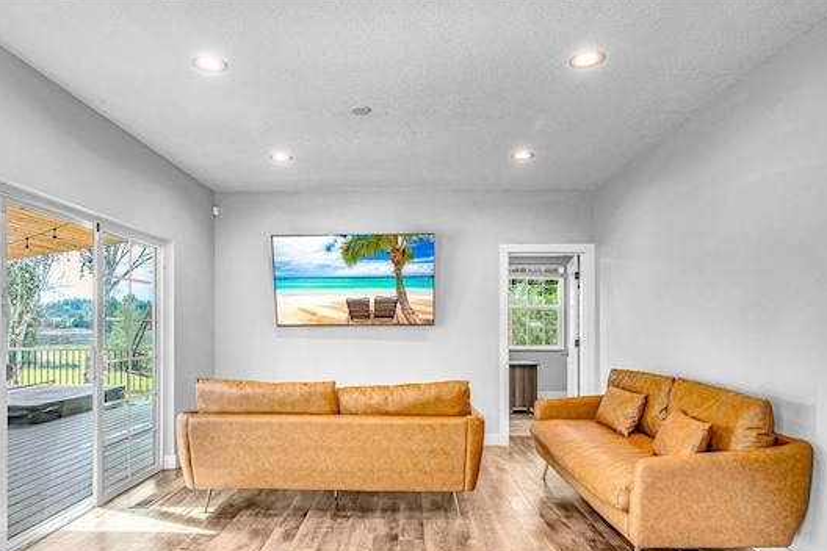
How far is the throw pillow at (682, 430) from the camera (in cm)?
281.2
